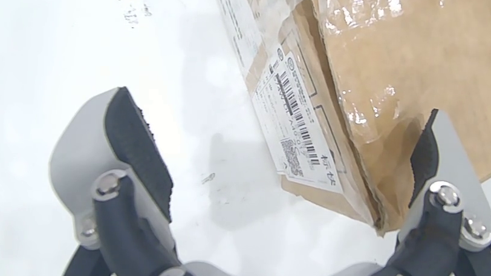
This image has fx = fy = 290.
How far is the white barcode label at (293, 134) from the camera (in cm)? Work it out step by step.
Real size ≈ 8.3 cm
Endpoints: (266, 66), (314, 186)
Size in pixels = √((314 - 266)² + (186 - 66)²) = 129 px
Depth = focal length × real size / size in pixels = 290 × 8.3 / 129 = 18.7 cm
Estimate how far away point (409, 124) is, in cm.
12.9
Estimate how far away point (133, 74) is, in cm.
26.0
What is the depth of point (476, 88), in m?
0.141
